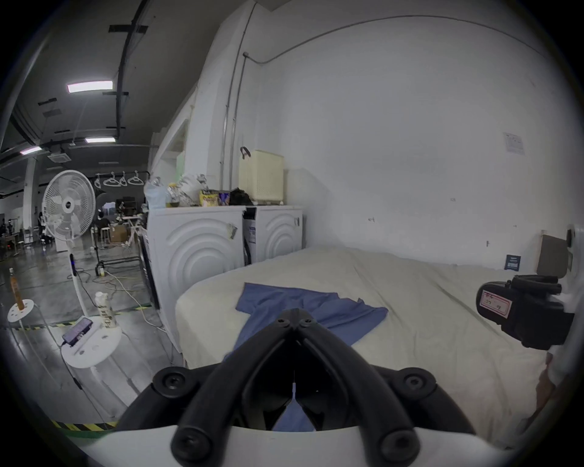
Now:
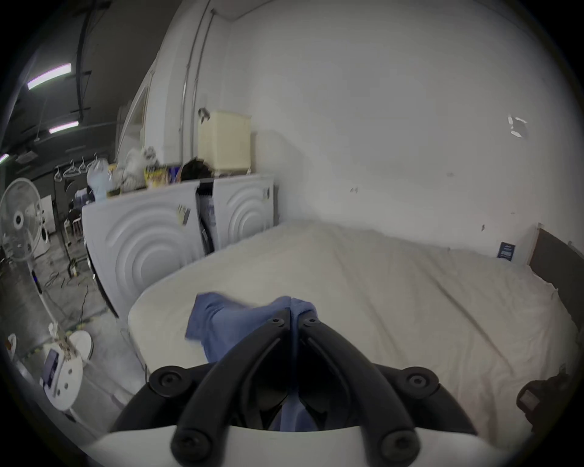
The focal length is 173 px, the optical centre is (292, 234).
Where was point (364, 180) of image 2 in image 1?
[379, 210]
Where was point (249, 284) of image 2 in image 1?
[287, 283]
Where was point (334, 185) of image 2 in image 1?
[354, 215]
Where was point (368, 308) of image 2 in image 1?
[379, 299]
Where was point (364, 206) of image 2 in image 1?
[380, 233]
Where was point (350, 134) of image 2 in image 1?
[367, 171]
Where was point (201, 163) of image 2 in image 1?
[243, 192]
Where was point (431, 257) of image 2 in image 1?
[437, 271]
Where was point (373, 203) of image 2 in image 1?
[388, 229]
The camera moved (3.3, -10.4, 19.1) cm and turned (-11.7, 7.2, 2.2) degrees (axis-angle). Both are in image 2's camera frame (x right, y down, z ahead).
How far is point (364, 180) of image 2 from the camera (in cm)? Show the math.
Match in image 1: (379, 210)
Lens distortion: too large to triangulate
Estimated depth ~ 105.8 cm
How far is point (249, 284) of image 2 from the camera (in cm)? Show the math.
Match in image 1: (287, 283)
Lens distortion: small
Without the rotation = (287, 283) rotated by (11.7, -7.2, -2.2) degrees = (267, 247)
Parallax in y = 247 - 284 = -37 px
Pixels from centre = 247 - 234 = 13 px
Depth = (focal length * move down - pixels from centre * move ahead) / parallax = (173 * (-10.4) - 13 * 19.1) / (-37) = (-1799.2 - 248.3) / (-37) = -2047.5 / (-37) = 55.3 cm
